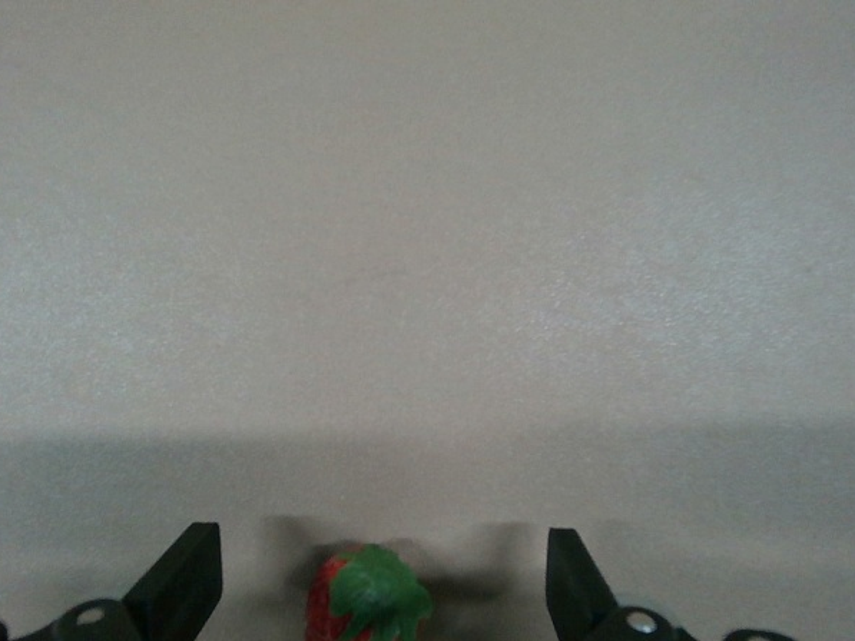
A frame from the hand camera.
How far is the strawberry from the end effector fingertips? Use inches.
1.2 in
